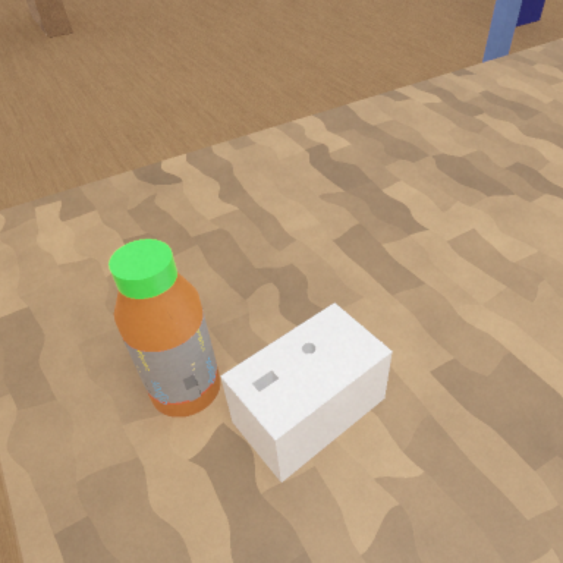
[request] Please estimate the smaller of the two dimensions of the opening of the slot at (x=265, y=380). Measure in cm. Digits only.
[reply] 0.7
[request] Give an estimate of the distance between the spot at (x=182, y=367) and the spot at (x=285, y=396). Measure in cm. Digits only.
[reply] 6.2
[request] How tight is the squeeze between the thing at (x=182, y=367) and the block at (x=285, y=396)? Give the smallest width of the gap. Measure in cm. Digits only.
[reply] 2.0
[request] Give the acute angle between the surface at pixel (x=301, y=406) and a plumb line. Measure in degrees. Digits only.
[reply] 89
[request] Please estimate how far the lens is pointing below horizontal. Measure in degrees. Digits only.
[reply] 45
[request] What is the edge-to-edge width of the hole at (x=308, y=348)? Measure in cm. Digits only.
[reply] 0.8
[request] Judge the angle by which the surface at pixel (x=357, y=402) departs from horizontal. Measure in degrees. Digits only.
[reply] 90
